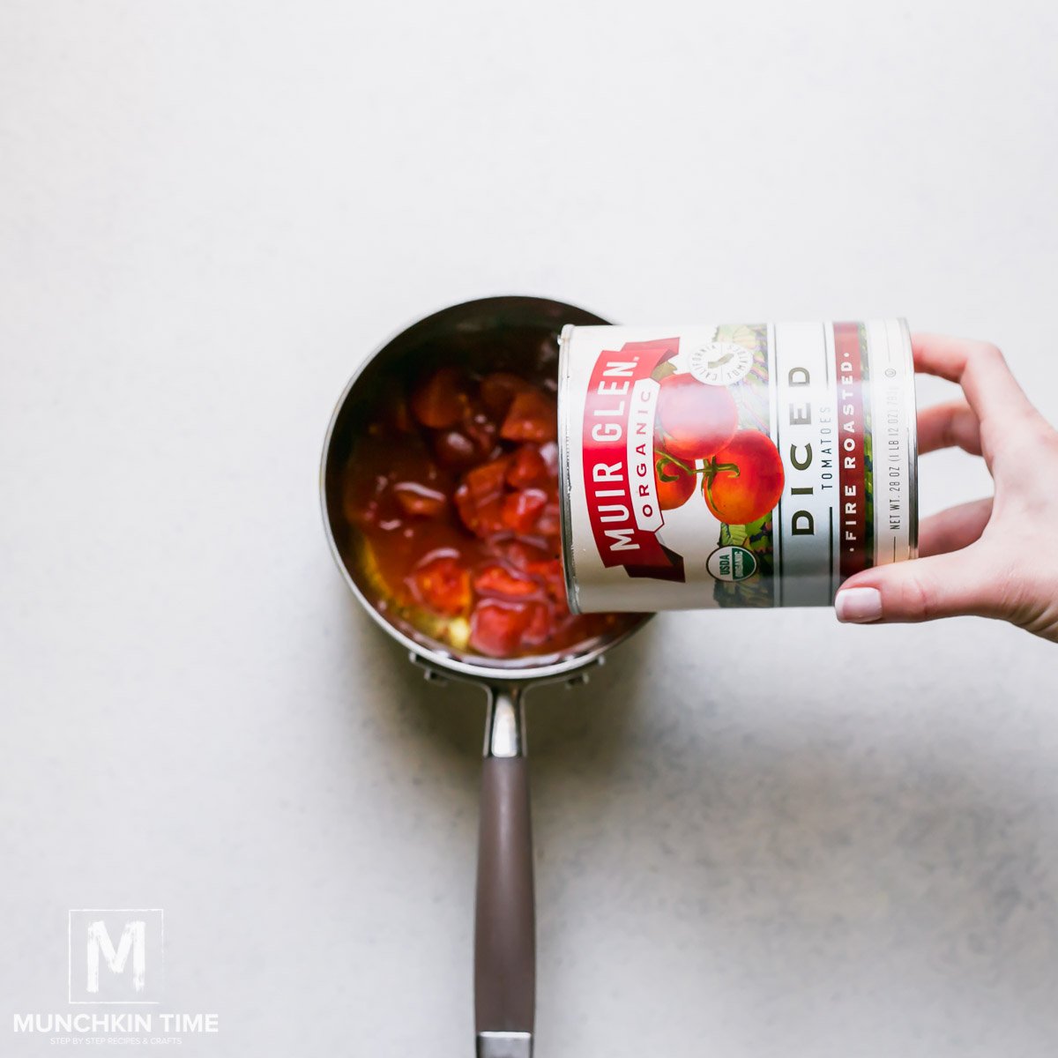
### Tell me the width of the diced tomato chunk @ (482, 498) in the real world.
2.0 cm

### the depth at the can of diced tomatoes @ (733, 462)?
53.4 cm

### Say the depth of the diced tomato chunk @ (482, 498).
65.2 cm

### Test: the can of diced tomatoes @ (733, 462) width greater than 7 cm?
yep

### Let me know the length of the diced tomato chunk @ (482, 498).
3.0 cm

